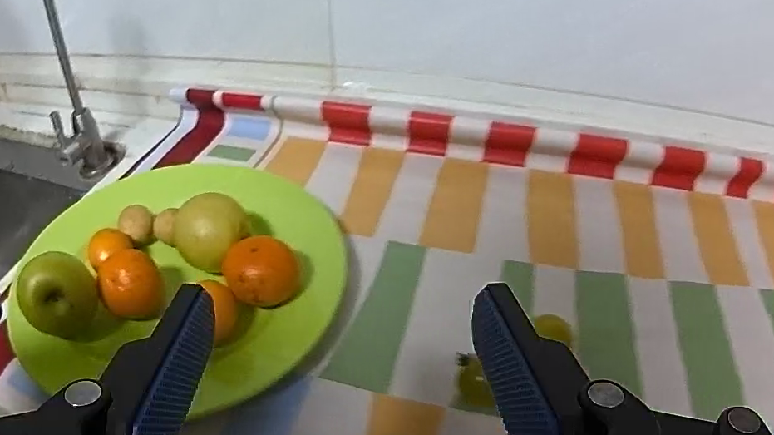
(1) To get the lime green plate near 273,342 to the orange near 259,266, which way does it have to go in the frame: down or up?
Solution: Up
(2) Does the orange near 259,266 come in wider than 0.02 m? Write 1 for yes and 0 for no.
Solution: 1
